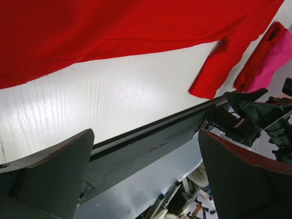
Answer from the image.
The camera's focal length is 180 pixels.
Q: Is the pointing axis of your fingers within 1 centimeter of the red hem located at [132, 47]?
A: No
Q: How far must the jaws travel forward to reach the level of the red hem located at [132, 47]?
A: Roughly 10.5 centimeters.
